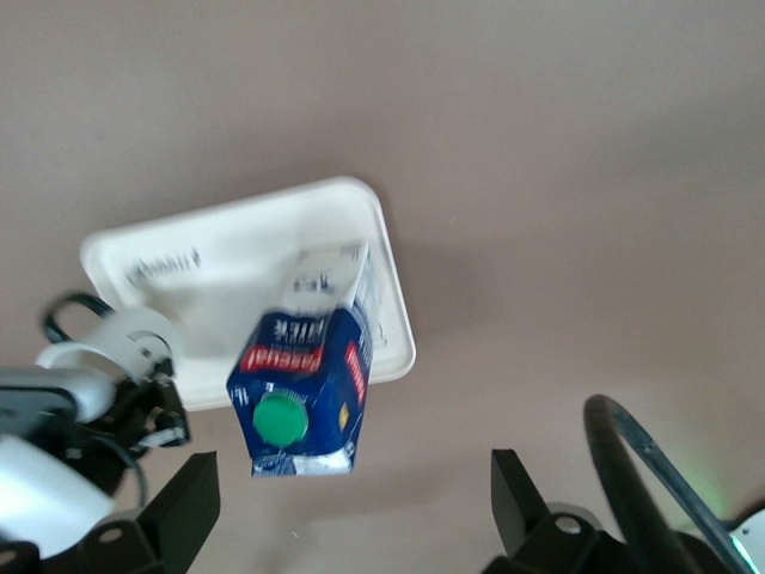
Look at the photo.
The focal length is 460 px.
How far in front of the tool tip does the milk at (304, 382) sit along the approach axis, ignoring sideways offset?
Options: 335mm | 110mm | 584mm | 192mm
110mm

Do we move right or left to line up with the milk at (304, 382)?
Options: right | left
left

